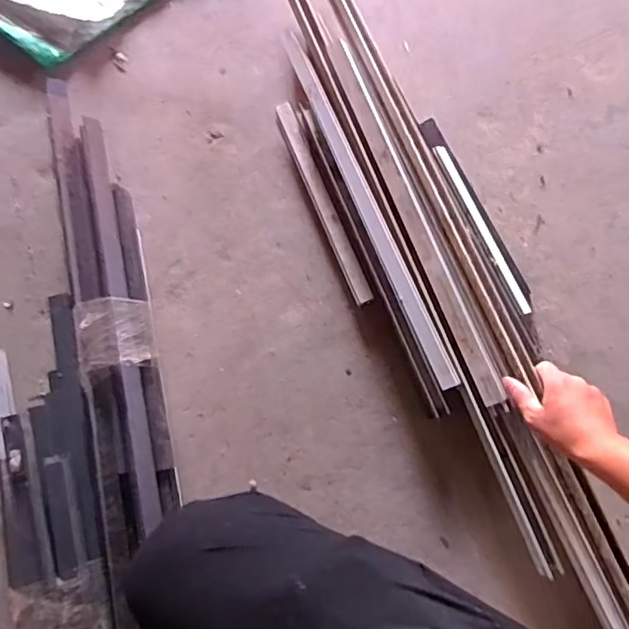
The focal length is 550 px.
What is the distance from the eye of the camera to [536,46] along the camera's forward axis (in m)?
0.88

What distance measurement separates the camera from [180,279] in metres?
0.81

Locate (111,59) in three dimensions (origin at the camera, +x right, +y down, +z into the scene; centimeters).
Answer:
(-32.4, -40.9, 88.1)

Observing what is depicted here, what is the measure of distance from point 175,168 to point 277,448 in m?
0.45

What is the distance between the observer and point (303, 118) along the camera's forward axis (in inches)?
32.26

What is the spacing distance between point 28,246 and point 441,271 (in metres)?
0.61

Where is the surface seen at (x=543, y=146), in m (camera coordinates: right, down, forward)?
(0.352, -0.258, 0.845)

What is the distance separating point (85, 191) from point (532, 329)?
0.67 m

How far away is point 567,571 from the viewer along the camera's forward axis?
2.434 feet

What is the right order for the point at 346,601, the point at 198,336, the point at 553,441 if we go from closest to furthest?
the point at 346,601, the point at 553,441, the point at 198,336

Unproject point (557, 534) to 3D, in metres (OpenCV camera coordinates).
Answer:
(0.326, 0.295, 0.737)

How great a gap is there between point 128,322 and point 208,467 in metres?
0.23

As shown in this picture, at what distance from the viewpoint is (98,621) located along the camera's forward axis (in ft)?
2.17

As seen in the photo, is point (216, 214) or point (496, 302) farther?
point (216, 214)

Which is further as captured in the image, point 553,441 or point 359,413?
point 359,413

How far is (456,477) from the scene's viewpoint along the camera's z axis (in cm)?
76.3

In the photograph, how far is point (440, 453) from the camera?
0.77 metres

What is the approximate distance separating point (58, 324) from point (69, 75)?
41.8 cm

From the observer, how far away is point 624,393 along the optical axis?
2.559ft

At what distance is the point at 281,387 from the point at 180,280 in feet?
0.71

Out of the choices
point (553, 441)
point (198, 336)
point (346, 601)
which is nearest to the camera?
point (346, 601)

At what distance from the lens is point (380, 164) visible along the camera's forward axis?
2.538 ft

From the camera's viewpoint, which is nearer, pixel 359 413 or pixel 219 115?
pixel 359 413
